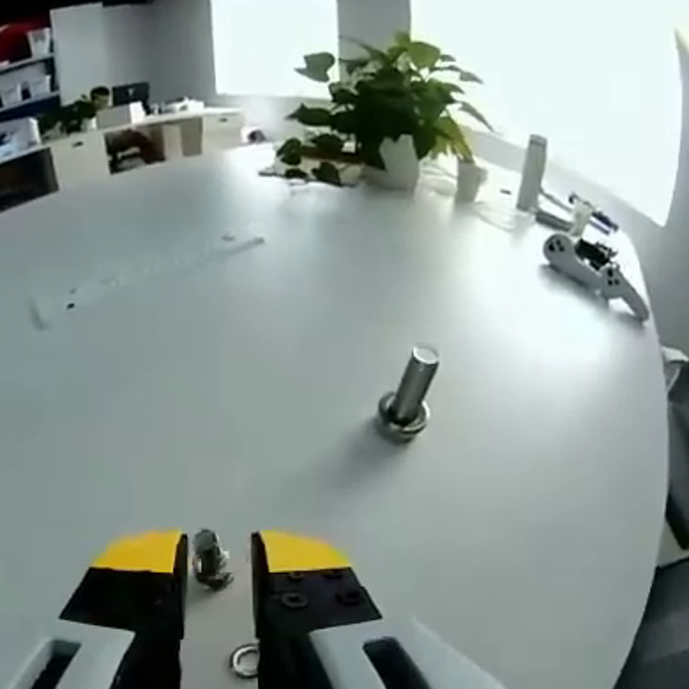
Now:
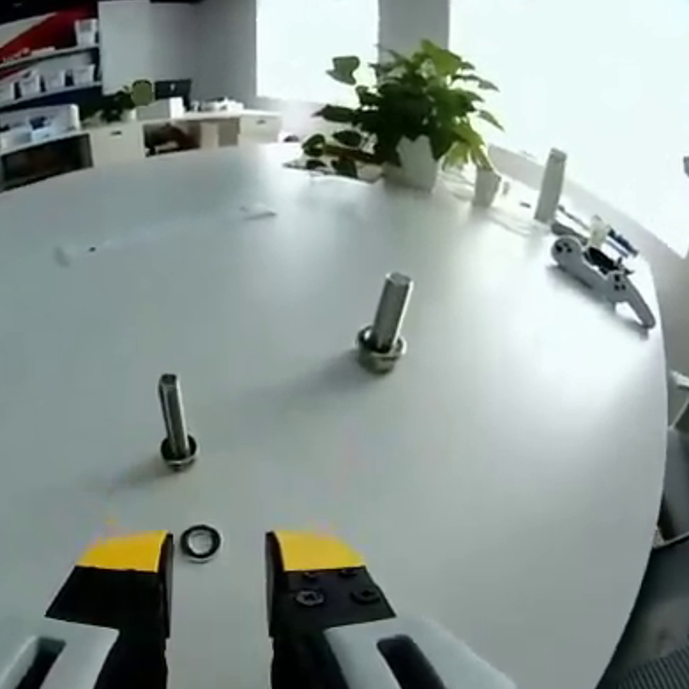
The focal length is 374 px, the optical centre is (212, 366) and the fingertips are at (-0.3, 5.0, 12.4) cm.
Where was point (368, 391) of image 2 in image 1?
[397, 465]
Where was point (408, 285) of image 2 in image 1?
[437, 362]
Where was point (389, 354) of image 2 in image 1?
[413, 426]
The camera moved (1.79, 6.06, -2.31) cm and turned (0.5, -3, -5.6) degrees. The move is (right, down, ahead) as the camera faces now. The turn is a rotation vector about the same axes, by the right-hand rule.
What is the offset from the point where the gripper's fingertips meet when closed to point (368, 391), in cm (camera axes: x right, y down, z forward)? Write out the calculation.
Match in image 1: (397, 465)
Lens distortion: too large to triangulate
Depth ~ 23.8 cm
Right of the camera ~ 10.6 cm
Down from the camera ~ 1.7 cm
Offset = (right, down, depth) - fingertips = (10.6, 1.7, 23.8) - (-0.3, 5.0, 12.4) = (10.9, -3.3, 11.4) cm
Between the fingers? no
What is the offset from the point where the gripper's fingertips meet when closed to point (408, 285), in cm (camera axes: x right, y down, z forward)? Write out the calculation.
Match in image 1: (437, 362)
Lens distortion: too large to triangulate
Depth ~ 21.3 cm
Right of the camera ~ 12.7 cm
Down from the camera ~ -5.2 cm
Offset = (right, down, depth) - fingertips = (12.7, -5.2, 21.3) - (-0.3, 5.0, 12.4) = (13.0, -10.2, 8.9) cm
Between the fingers? no
